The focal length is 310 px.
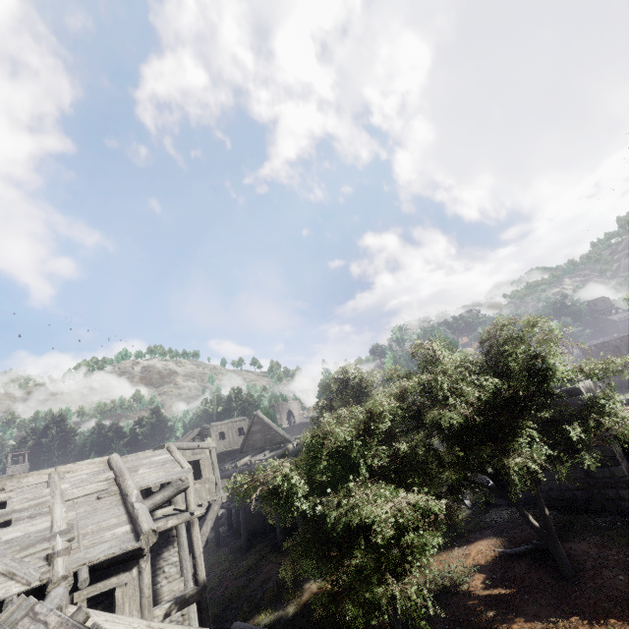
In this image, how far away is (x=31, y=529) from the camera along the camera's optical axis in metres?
10.0

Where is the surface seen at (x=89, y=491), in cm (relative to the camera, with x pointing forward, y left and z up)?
(1199, 856, -676)

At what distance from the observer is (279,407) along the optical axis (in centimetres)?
5819

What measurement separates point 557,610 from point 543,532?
2043mm

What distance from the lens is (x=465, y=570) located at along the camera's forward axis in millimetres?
11945

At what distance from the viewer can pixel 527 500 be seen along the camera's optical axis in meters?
15.2

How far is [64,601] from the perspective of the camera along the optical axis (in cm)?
586

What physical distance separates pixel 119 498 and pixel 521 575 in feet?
47.9

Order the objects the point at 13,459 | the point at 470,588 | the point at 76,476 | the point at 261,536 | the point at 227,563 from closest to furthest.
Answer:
the point at 470,588 → the point at 76,476 → the point at 227,563 → the point at 261,536 → the point at 13,459

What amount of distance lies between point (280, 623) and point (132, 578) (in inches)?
316

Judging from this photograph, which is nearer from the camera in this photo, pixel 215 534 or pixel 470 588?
pixel 470 588

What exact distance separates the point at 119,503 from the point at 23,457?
88.0m

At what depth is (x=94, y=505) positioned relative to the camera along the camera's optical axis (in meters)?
11.3

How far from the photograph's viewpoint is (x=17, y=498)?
11352mm

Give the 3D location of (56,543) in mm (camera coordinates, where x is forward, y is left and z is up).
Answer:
(9367, 7684, -6835)

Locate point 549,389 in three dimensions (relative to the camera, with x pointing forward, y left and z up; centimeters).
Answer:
(995, -745, -238)

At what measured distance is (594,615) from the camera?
27.7ft

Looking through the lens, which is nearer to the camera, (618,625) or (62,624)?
(62,624)

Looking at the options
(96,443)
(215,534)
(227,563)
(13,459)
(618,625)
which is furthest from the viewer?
(96,443)

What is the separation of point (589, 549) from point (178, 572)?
53.6 feet

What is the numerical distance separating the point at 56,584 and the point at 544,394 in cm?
1502

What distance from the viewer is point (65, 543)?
31.1ft

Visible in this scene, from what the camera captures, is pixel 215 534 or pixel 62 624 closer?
pixel 62 624
